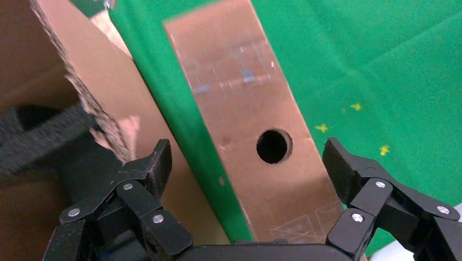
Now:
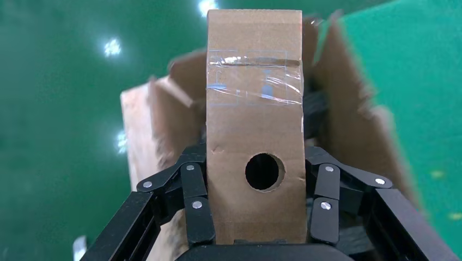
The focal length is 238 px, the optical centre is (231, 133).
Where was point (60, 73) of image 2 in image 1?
out of view
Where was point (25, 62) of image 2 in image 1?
out of view
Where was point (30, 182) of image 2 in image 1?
out of view
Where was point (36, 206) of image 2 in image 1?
out of view
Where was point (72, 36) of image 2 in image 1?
out of view
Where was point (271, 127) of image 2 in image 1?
moved
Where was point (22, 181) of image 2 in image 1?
out of view
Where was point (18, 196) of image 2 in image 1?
out of view
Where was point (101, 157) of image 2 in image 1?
out of view
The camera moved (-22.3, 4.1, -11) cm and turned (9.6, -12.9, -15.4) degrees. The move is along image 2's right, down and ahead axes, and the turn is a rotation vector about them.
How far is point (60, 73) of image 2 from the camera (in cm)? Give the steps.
In image 1: out of view, so can't triangulate
Estimated depth: about 64.0 cm
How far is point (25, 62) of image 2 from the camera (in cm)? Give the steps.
In image 1: out of view, so can't triangulate
Estimated depth: about 66.7 cm
